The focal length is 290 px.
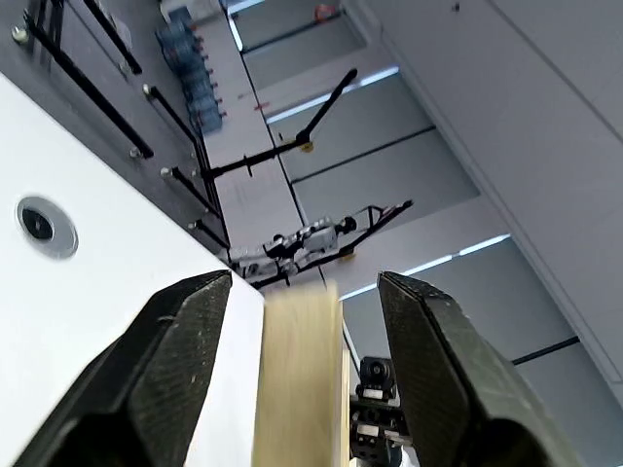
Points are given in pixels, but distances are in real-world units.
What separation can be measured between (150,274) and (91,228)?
102mm

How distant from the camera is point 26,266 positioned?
0.24 m

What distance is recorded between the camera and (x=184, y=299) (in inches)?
2.78

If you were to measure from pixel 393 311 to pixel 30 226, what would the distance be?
12.53 inches

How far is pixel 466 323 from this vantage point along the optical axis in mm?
65

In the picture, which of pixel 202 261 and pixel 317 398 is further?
pixel 202 261

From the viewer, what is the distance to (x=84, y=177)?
345mm

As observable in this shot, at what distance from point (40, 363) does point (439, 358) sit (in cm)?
28.8

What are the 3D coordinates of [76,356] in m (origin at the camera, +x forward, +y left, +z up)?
(0.255, 0.203, -0.088)

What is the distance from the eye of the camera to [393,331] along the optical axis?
8.7 cm

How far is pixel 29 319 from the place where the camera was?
226 millimetres

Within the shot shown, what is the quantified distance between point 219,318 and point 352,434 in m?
0.24

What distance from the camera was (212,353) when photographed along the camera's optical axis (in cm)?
8.9

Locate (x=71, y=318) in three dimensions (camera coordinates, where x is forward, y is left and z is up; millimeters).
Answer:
(264, 214, -57)

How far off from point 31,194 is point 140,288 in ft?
0.50

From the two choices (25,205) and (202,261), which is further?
(202,261)

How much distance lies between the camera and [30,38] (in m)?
1.39

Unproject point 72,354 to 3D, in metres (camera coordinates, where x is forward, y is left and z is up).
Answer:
(0.252, 0.204, -0.085)

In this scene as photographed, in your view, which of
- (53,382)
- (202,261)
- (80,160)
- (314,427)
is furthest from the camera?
(202,261)

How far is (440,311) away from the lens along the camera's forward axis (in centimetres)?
6.8

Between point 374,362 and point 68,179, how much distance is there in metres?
0.39

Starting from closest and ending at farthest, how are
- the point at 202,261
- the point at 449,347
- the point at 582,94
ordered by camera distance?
the point at 449,347
the point at 202,261
the point at 582,94

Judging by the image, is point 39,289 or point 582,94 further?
point 582,94
